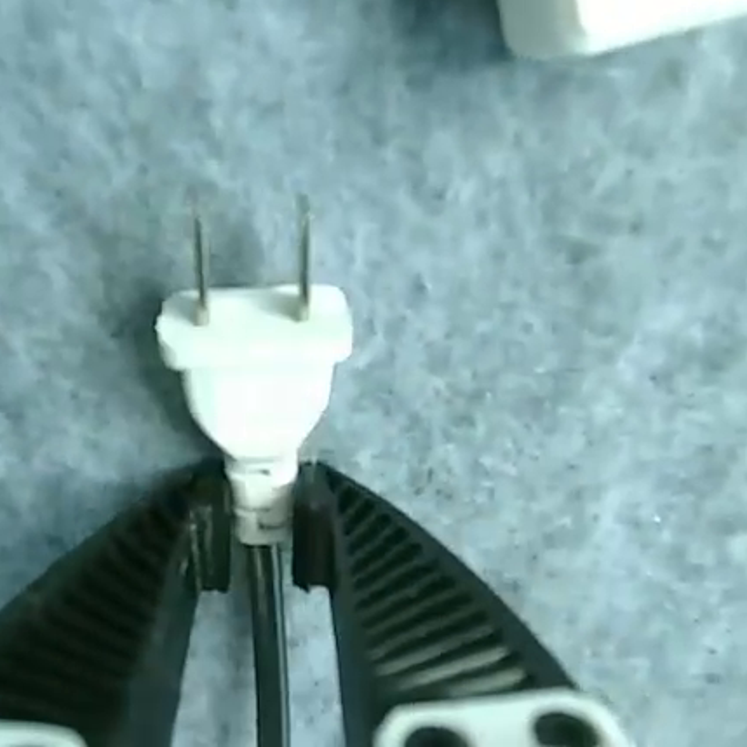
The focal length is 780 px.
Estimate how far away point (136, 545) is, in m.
0.099
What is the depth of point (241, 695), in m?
0.130
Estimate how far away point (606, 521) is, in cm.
12.1
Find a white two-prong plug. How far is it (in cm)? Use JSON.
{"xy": [256, 354], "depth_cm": 9.5}
